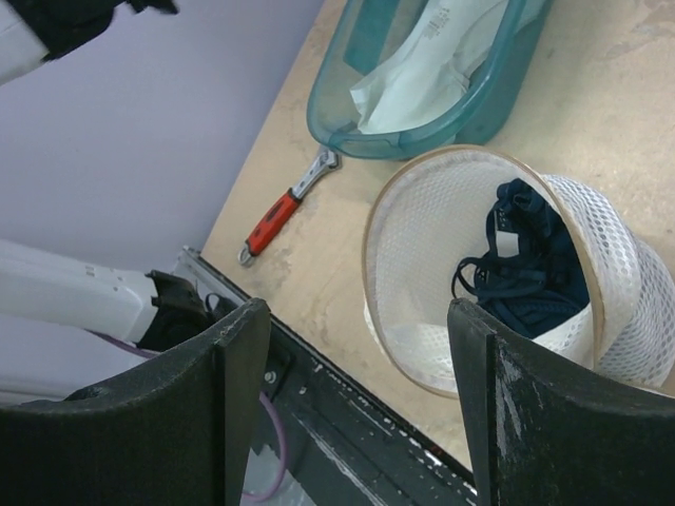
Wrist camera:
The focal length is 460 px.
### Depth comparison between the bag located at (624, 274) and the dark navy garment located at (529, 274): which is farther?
The dark navy garment.

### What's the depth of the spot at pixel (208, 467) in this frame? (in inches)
3.6 in.

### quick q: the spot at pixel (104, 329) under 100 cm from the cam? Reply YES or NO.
YES.

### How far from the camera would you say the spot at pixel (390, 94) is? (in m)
0.530 m.

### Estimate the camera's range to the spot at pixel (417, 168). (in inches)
11.1 in.

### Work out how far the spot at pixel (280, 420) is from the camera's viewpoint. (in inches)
20.0 in.

